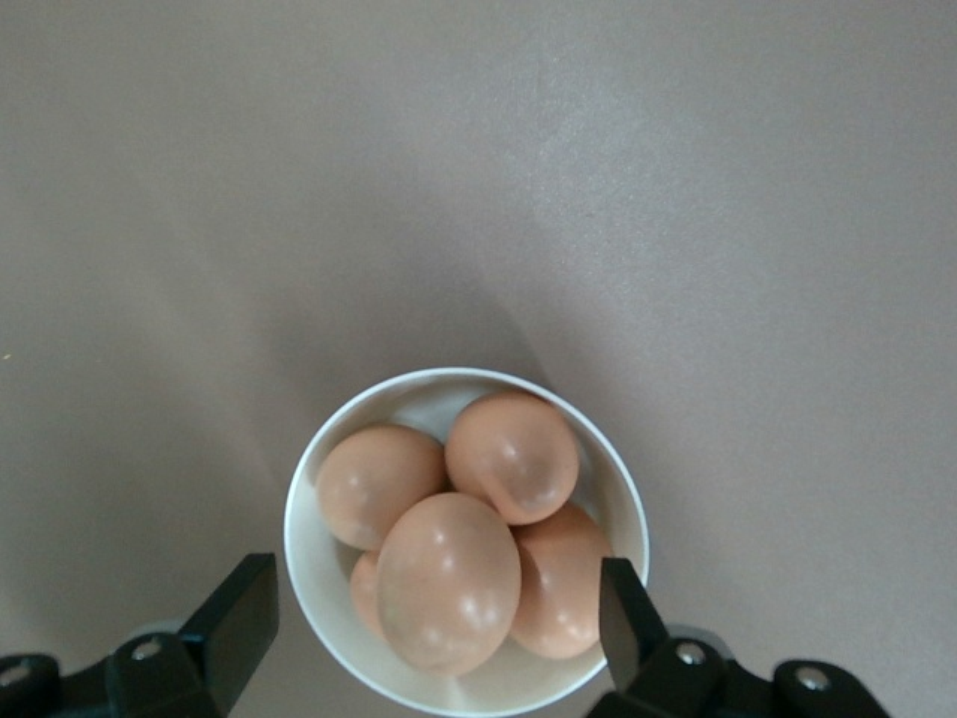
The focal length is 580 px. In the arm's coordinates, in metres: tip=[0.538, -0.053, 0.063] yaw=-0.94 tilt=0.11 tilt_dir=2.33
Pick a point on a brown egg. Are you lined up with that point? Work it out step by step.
Brown egg: at (450, 572)
Spot straight below the gripper: (444, 572)
Gap right in the image: about 0.002 m
Gap up in the image: about 0.002 m
Image right, in the arm's axes = (cos(yaw), sin(yaw)) = (cos(-0.94), sin(-0.94)) = (0.590, -0.808)
Image up, in the arm's axes = (-sin(yaw), cos(yaw)) = (0.808, 0.590)
Move = gap right * image right + gap up * image up = 0.002 * (0.590, -0.808) + 0.002 * (0.808, 0.590) = (0.003, 0.000) m
Goal = tip + move = (0.538, -0.053) + (0.003, 0.000) = (0.541, -0.053) m
Distance to move = sqrt(0.003^2 + 0.000^2) = 0.003 m
Lined up (within 0.02 m)? 0.003 < 0.02, so yes
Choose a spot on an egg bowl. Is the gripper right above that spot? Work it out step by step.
Egg bowl: at (516, 681)
Spot straight below the gripper: (444, 572)
Gap right in the image: about 0.018 m
Gap up in the image: about -0.054 m
Image right, in the arm's axes = (cos(yaw), sin(yaw)) = (cos(-0.94), sin(-0.94)) = (0.590, -0.808)
Image up, in the arm's axes = (-sin(yaw), cos(yaw)) = (0.808, 0.590)
Move = gap right * image right + gap up * image up = 0.018 * (0.590, -0.808) + (-0.054) * (0.808, 0.590) = (-0.033, -0.046) m
Goal = tip + move = (0.538, -0.053) + (-0.033, -0.046) = (0.505, -0.099) m
Distance to move = sqrt((-0.033)^2 + (-0.046)^2) = 0.057 m
Lined up (within 0.02 m)? 0.057 >= 0.02, so no
